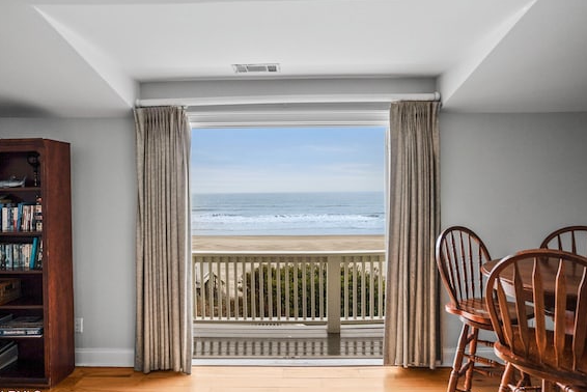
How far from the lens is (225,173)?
848cm

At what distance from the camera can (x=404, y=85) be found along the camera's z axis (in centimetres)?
332

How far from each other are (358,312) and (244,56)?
3.10 meters

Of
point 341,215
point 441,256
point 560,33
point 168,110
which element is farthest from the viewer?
point 341,215

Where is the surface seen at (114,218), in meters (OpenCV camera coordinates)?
(-1.39, 0.17, 3.37)

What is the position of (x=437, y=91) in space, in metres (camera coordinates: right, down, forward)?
(1.09, -0.79, 3.29)

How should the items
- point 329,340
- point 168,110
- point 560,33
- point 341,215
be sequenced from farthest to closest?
point 341,215, point 329,340, point 168,110, point 560,33

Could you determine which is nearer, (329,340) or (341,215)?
(329,340)

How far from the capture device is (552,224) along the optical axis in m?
3.35

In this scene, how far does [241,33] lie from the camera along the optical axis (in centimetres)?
243

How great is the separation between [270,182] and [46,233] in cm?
565

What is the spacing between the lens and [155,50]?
8.72ft

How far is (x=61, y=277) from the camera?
10.3ft

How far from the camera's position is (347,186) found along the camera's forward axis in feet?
27.3

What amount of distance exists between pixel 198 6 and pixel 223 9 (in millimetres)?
121

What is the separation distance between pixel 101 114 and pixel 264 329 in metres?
2.51

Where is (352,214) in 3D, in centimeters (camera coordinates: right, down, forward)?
(113, 35, 837)

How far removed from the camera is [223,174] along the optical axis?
847 centimetres

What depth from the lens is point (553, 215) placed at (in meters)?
3.35

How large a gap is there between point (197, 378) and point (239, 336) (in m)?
1.16

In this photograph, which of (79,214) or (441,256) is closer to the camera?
(441,256)

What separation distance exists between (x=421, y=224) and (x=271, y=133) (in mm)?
5842

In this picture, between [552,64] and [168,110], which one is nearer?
[552,64]
